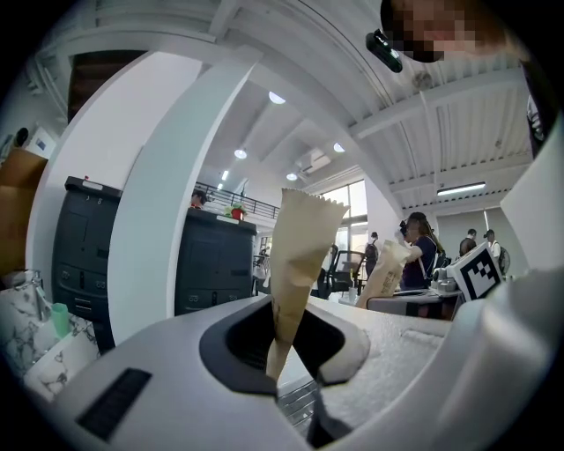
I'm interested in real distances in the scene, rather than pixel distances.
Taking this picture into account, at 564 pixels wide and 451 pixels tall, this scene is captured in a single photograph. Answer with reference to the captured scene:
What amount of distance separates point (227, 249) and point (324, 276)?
120.9cm

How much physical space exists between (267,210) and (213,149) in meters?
4.08

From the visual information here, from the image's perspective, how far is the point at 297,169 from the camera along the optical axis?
6527 millimetres

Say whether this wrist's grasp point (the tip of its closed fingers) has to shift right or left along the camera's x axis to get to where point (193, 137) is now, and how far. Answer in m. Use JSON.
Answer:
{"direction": "left", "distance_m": 0.348}

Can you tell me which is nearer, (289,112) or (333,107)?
(333,107)

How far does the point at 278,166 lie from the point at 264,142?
1552 mm

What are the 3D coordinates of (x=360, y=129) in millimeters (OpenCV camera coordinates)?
(1046, -1264, 1363)

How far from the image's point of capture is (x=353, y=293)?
3.675 feet

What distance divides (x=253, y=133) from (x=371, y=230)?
6.11m

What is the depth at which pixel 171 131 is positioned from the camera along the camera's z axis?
356mm

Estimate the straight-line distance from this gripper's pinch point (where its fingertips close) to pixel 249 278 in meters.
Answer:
0.81

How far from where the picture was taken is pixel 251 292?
834mm

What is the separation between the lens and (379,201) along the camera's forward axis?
14.033 ft

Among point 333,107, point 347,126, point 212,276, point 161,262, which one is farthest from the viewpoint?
point 347,126

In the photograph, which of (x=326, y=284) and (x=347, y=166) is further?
(x=347, y=166)

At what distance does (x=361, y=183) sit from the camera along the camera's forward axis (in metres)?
5.12

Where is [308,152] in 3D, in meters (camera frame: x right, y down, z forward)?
(1.216, -3.190, 5.275)

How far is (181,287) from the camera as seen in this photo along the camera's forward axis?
0.56 m

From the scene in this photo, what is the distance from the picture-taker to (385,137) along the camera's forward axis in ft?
4.96

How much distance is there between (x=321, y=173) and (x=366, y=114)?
4.84 m

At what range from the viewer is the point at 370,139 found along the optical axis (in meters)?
1.64

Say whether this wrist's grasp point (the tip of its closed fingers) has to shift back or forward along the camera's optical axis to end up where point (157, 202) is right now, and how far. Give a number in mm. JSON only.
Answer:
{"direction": "forward", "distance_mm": 224}

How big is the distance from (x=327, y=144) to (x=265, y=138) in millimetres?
2627

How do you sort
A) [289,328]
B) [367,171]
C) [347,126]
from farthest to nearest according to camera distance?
[367,171], [347,126], [289,328]

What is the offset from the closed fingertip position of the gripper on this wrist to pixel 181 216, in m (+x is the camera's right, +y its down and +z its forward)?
(-0.385, -0.092, 0.332)

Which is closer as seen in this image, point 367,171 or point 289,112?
point 367,171

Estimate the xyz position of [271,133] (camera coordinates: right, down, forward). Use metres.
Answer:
(-0.364, -3.826, 4.821)
